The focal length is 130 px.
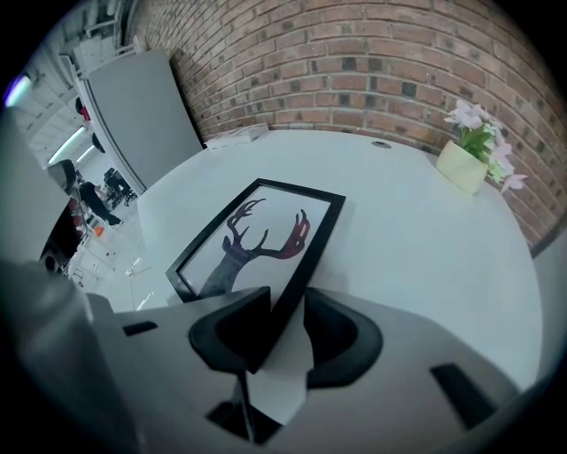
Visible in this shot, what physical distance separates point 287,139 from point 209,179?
0.28 meters

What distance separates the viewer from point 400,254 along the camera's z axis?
125 millimetres

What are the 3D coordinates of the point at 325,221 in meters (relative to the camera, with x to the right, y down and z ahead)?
(0.045, -0.001, 0.159)

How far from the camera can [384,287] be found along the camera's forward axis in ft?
0.35

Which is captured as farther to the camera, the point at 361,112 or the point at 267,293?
the point at 361,112

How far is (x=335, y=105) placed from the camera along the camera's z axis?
354 mm

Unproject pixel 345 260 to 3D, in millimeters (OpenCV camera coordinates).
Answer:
(61, 41, 135)

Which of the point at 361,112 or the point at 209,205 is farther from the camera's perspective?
the point at 361,112

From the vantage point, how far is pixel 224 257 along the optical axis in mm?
149

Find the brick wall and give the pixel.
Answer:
(354,62)

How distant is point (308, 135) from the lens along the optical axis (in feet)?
1.36

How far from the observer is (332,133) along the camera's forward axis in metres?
0.40

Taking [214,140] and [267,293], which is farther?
[214,140]

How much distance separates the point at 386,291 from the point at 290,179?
0.733 feet

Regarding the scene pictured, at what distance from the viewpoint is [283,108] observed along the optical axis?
44.9 cm

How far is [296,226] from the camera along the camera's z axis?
0.16 m

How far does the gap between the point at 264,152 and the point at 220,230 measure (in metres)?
0.28

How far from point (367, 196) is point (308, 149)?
217 mm
